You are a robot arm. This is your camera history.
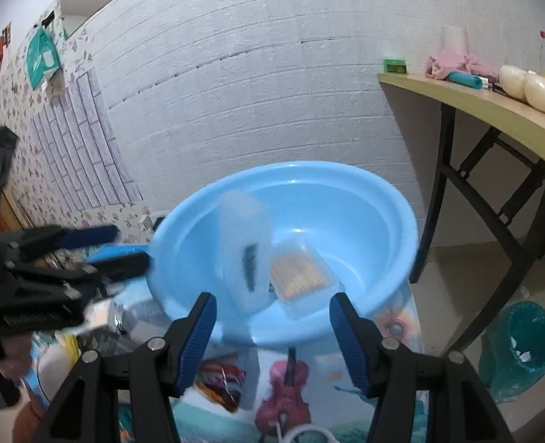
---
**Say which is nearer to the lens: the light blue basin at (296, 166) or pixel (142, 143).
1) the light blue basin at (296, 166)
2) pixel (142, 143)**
1

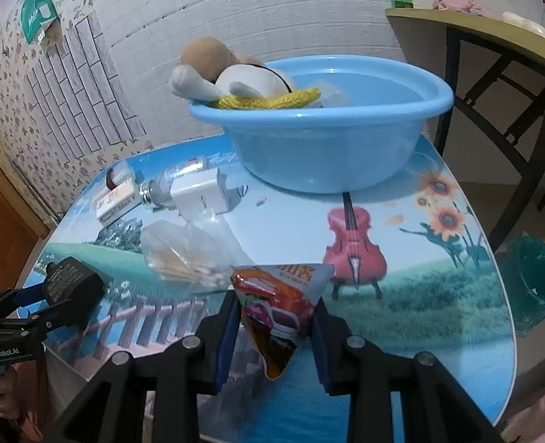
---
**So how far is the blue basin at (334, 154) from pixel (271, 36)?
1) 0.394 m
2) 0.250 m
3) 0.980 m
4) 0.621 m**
4

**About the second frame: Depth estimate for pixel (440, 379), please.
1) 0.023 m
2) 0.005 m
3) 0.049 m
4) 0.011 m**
3

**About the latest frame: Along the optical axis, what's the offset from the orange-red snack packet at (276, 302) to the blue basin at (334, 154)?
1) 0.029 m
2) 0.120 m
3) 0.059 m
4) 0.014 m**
3

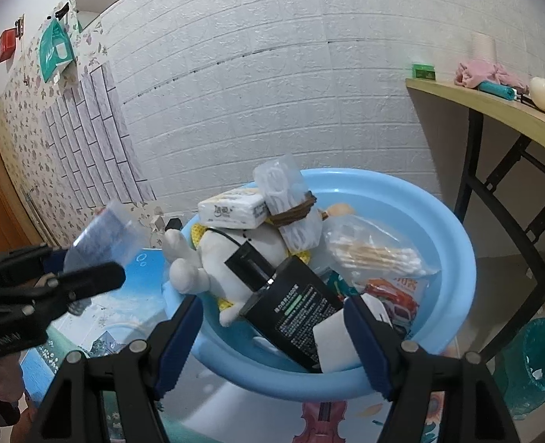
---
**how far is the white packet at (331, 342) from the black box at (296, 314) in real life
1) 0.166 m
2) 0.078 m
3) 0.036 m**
3

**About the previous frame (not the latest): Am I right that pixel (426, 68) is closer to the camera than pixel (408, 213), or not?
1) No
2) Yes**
1

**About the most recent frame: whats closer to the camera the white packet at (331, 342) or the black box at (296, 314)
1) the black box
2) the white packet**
2

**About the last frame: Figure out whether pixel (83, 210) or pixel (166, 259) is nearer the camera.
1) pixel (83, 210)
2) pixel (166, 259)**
2

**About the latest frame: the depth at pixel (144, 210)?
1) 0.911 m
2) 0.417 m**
1

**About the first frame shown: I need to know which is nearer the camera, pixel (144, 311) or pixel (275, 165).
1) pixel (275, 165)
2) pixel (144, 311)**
2

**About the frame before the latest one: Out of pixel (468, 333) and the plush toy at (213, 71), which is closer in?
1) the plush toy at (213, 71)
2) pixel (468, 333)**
2

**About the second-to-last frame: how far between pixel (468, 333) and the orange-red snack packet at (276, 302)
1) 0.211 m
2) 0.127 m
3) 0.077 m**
2

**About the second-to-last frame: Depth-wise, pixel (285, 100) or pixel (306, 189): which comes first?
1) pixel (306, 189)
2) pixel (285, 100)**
2

